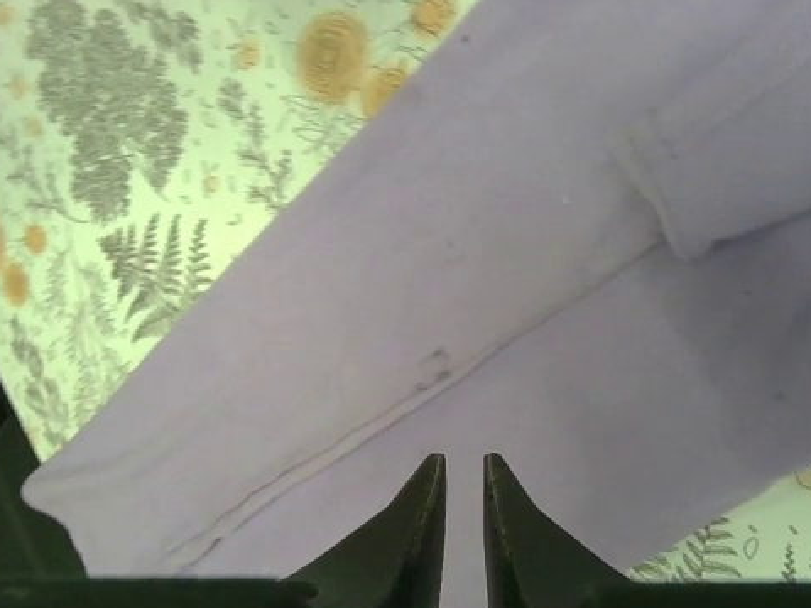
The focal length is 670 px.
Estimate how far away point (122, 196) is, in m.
0.376
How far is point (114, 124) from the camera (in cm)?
37.2
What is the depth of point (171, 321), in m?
0.369
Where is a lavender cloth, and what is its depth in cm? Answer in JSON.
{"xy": [688, 384], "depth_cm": 24.2}
